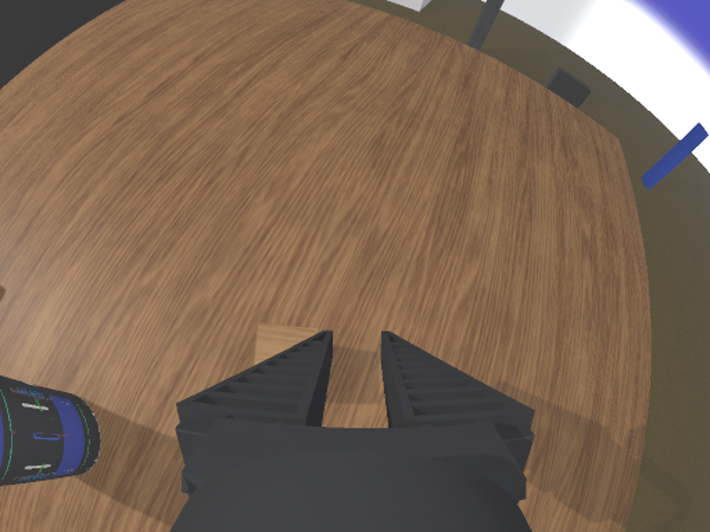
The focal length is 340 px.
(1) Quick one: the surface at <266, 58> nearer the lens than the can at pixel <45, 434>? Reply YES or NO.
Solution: NO.
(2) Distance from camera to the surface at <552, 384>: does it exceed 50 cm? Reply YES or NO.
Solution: NO.
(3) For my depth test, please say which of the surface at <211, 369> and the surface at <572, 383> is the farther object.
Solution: The surface at <572, 383>.
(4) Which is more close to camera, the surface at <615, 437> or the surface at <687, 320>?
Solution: The surface at <615, 437>.
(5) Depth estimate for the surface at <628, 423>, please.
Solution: Roughly 26.5 cm.
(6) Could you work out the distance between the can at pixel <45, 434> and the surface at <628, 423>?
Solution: Roughly 51.4 cm.
